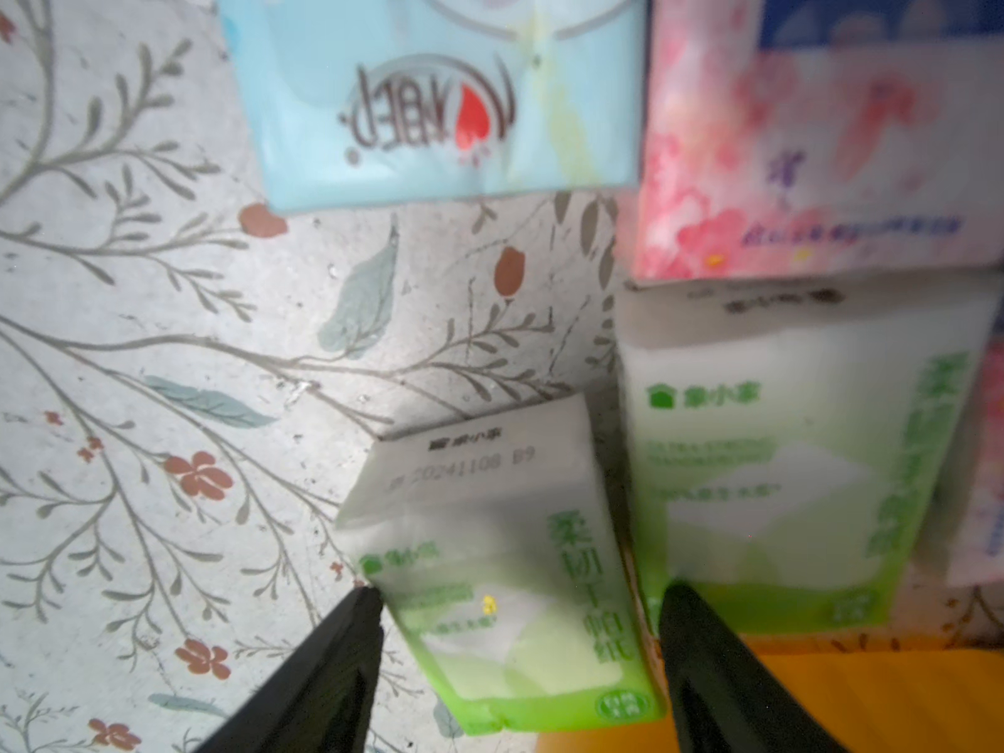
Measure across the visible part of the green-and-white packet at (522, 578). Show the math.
Real size ≈ 5.0 cm
Edge pixels: (391, 614), (620, 553)
Size in the image = √((620 - 391)² + (614 - 553)²) = 237 px
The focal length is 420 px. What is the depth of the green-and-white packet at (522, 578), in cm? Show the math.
Distance from the camera = focal length · real size / size in the image = 420 · 5.0 / 237 = 8.9 cm
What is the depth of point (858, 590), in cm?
8.6
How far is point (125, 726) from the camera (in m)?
0.16
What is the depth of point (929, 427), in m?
0.07
